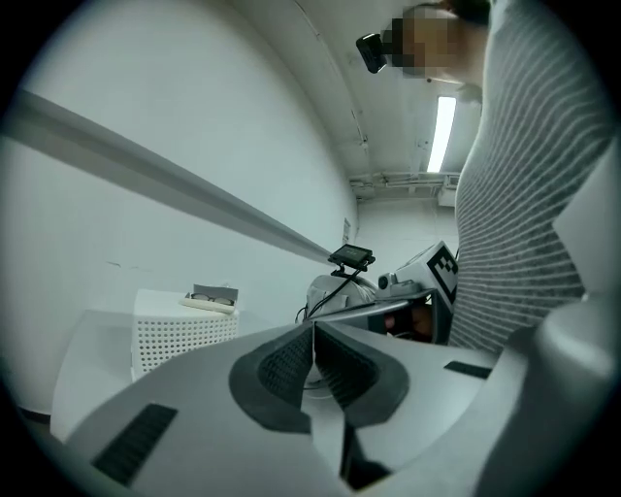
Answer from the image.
[request] How far off is the case seen at (x=212, y=300) from whoever took this picture?
[reply] 39.1cm
[request] If you stretched a string from pixel (x=266, y=280) straight to the case seen at (x=212, y=300), how long would it be?
[reply] 83.1cm
[request] Which lies at a shorter distance from the camera: pixel (x=441, y=297) or pixel (x=375, y=176)?
[reply] Pixel (x=441, y=297)
